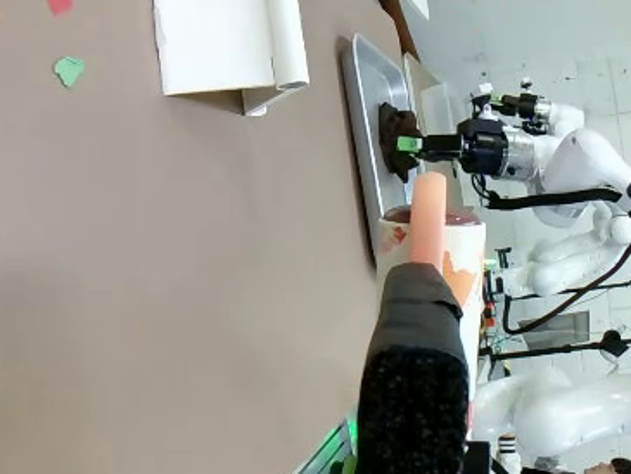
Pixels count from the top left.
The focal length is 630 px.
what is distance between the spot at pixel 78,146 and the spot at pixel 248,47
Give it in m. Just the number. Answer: 0.167
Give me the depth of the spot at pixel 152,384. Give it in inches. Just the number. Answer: 15.4
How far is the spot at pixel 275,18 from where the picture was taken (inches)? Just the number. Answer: 18.3
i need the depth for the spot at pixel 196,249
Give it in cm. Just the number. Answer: 46.5
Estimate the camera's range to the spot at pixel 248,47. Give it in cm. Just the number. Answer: 46.7
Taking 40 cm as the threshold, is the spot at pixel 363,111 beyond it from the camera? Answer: Yes
